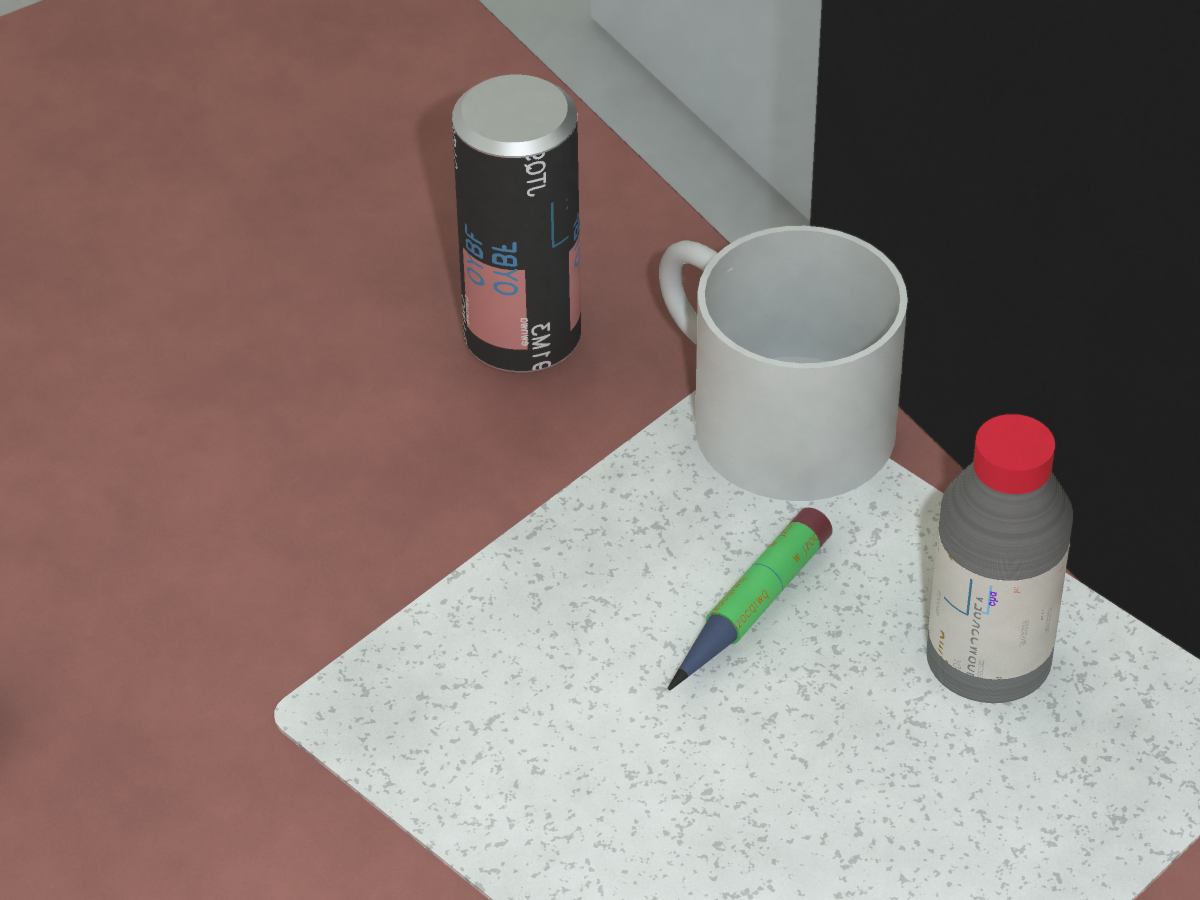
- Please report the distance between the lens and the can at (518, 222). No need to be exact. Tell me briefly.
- It's 1.3 meters away.
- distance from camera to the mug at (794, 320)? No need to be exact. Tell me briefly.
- Close to 1.4 meters.
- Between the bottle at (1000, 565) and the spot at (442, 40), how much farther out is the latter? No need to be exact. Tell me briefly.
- by 0.4 meters
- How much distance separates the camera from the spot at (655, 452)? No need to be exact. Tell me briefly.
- The spot at (655, 452) sits about 1.4 meters away.
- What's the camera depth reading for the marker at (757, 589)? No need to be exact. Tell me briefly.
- Looks like 1.3 meters.
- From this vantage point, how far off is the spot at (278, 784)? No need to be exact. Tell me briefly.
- 1.2 meters.
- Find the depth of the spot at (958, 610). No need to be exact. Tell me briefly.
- It's 1.2 meters away.
